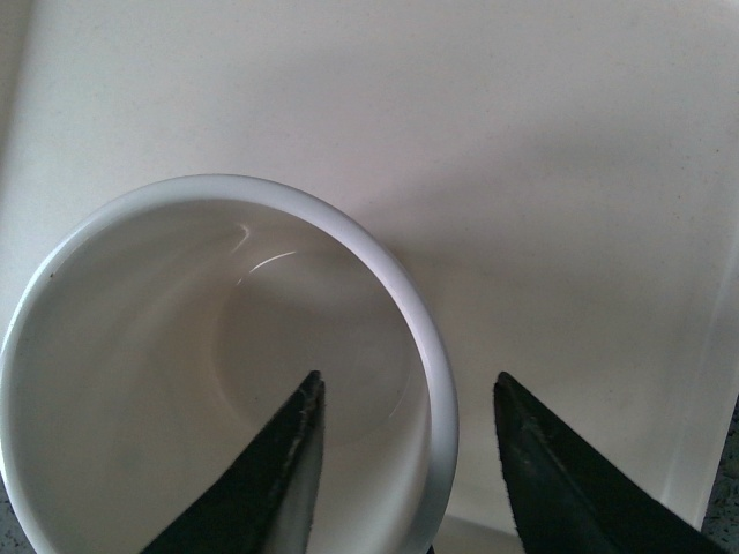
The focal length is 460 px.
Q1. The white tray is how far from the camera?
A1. 0.165 m

